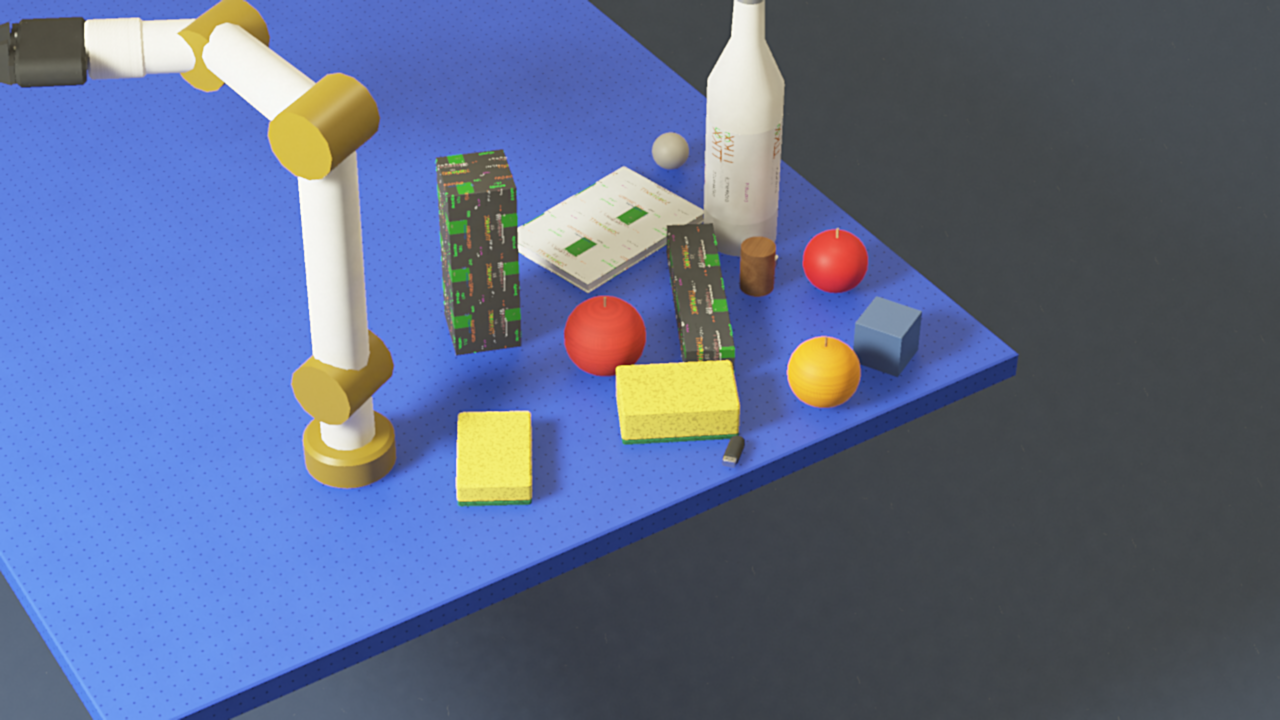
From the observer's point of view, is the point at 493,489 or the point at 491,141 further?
the point at 491,141

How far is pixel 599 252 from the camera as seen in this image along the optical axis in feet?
7.984

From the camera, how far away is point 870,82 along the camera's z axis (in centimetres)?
391.7

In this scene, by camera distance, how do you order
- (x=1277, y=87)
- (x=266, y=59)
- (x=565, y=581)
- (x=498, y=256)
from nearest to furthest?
(x=266, y=59) → (x=498, y=256) → (x=565, y=581) → (x=1277, y=87)

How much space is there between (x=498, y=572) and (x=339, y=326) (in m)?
0.256

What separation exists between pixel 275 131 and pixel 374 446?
0.347 metres

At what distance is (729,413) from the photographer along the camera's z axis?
2.204 metres

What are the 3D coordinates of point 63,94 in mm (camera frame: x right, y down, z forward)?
(-650, -299, 2679)

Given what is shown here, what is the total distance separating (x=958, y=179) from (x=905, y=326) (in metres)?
1.460

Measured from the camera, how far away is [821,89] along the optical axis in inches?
153.50

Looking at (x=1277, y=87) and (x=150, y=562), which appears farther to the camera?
(x=1277, y=87)

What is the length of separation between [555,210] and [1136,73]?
1.746m

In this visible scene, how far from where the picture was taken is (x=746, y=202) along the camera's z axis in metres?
2.407

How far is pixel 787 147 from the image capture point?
3766mm

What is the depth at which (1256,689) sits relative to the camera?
9.398 feet

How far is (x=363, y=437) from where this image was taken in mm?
2155

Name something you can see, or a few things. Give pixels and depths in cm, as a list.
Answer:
- cylinder [757,266]: 237.2 cm
- box [699,294]: 233.9 cm

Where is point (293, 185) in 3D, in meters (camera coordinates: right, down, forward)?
(-0.371, -0.187, 2.543)
